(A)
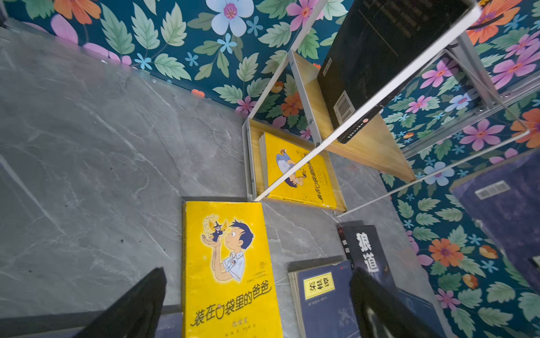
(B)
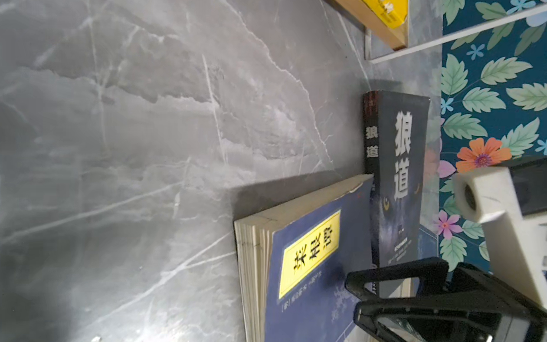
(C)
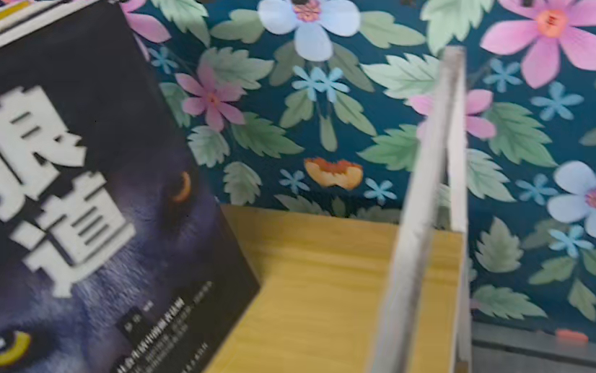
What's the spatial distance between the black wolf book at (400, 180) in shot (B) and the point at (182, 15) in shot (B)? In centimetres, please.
30.7
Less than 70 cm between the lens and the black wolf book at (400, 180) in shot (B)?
Yes.
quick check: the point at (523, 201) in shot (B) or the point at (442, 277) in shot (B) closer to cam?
point at (523, 201) in shot (B)
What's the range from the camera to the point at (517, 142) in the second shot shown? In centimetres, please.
64.9
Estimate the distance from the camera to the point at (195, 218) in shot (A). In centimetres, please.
30.8
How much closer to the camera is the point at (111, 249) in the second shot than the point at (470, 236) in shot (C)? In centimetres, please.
38.2
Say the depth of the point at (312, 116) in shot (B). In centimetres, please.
23.8
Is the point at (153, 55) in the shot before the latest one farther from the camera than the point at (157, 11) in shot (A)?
No.
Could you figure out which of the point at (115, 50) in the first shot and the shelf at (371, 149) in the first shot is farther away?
point at (115, 50) in the first shot
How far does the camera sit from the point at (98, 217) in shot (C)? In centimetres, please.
27.1
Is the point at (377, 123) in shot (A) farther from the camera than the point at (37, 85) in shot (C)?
Yes.
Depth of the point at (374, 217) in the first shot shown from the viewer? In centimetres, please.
65.0
